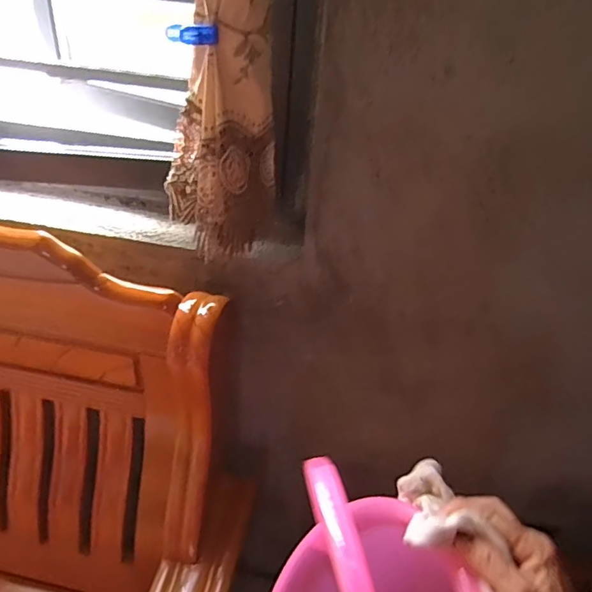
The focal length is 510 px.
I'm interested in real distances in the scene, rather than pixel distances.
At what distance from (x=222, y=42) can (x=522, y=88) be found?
0.380m

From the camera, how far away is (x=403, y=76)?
0.601 metres

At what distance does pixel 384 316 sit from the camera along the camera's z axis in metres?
0.783

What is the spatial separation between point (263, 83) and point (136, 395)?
521 millimetres

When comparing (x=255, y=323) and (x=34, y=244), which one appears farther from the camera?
(x=255, y=323)

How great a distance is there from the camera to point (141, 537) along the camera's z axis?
88.4 cm

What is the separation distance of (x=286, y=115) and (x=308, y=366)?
41.8 cm

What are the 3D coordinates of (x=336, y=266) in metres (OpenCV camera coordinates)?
(0.060, -0.043, 0.760)

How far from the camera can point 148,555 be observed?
891 mm

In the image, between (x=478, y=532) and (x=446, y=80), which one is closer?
(x=478, y=532)

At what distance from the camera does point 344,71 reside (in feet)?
1.999

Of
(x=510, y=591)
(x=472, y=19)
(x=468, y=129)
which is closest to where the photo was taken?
(x=510, y=591)

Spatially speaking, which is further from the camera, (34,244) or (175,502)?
(175,502)

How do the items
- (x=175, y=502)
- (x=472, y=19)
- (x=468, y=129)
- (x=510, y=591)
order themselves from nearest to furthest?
(x=510, y=591)
(x=472, y=19)
(x=468, y=129)
(x=175, y=502)

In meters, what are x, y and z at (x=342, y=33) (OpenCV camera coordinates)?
(0.054, -0.301, 0.585)

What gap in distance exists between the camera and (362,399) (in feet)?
3.040

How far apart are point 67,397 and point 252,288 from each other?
0.370 meters

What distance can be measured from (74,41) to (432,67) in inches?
27.50

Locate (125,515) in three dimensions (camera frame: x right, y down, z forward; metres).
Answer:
(-0.294, 0.379, 0.878)

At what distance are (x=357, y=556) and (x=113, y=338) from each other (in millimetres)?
565

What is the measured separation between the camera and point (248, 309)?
2.729 feet

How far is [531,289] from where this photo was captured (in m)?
0.788

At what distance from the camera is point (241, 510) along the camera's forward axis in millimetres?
893
